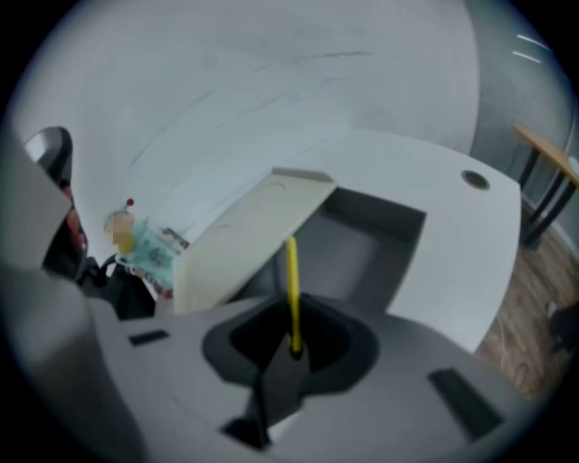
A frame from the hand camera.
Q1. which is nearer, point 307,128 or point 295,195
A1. point 295,195

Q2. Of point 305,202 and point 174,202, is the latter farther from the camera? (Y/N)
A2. Y

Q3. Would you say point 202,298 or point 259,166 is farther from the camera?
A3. point 259,166

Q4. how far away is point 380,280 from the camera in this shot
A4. 12.9 centimeters

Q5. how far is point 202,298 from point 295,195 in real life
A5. 16.8 centimeters

